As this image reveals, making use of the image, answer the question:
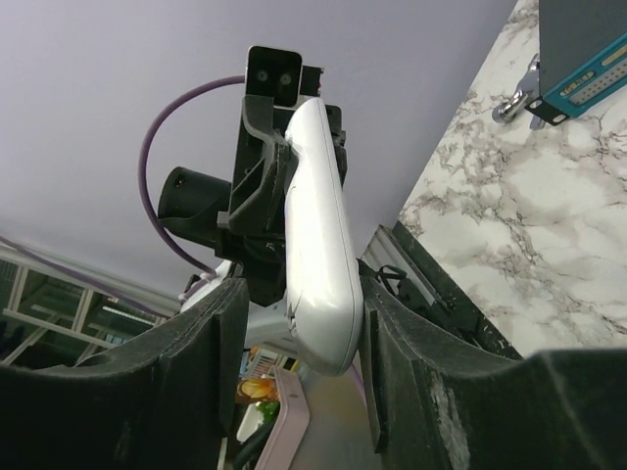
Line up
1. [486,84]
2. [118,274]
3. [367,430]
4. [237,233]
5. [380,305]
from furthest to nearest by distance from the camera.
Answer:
[118,274], [486,84], [367,430], [237,233], [380,305]

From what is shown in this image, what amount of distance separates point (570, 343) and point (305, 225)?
261 mm

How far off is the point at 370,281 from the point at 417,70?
607 millimetres

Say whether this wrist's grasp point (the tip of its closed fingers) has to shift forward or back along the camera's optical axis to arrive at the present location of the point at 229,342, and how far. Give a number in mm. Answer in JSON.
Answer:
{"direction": "back", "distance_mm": 32}

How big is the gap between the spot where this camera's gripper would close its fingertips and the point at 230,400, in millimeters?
48

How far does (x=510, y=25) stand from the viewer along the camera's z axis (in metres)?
0.568

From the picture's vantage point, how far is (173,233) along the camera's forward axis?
342mm

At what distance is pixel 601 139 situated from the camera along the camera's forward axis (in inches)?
13.27

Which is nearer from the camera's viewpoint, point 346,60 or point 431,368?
point 431,368

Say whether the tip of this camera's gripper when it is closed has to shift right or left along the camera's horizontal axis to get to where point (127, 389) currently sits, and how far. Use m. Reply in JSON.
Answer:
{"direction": "left", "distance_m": 0.021}

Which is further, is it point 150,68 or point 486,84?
point 150,68

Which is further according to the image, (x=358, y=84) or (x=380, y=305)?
(x=358, y=84)

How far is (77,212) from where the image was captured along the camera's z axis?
26.67 inches

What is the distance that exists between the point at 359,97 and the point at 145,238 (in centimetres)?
45.7

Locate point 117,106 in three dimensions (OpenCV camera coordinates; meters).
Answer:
(-0.325, -0.214, 0.623)

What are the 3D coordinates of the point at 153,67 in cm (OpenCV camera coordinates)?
(-25.9, -27.1, 60.7)

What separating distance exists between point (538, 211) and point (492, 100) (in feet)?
0.764

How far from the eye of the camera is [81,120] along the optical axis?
0.626 metres

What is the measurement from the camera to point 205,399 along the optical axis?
9.2cm

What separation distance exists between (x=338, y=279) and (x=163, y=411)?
66mm

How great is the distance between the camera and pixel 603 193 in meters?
0.313

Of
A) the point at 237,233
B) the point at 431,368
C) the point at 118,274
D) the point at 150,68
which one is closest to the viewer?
the point at 431,368

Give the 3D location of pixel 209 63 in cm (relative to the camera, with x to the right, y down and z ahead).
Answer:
(-17.1, -27.9, 61.2)

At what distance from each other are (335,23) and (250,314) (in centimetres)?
47.1

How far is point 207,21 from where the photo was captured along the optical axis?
592mm

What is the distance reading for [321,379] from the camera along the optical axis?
0.709 meters

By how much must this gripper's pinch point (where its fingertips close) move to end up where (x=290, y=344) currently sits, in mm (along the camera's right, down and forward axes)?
(-45, 195, 621)
